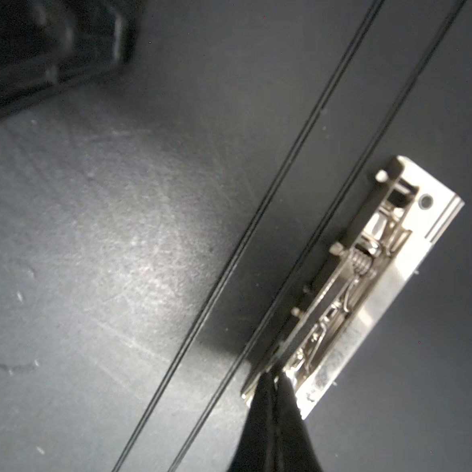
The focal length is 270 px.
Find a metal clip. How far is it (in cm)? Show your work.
Location: (411, 207)
Edges: (318, 274), (379, 318)
Apparent span = sqrt((379 - 318)^2 + (318 - 274)^2) = 75 px
True span ≈ 2.6 cm
Distance from the camera = focal length * true span / apparent span = 270 * 2.6 / 75 = 9.4 cm
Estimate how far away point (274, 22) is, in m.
0.072
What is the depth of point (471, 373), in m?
0.111
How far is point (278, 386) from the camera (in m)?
0.085
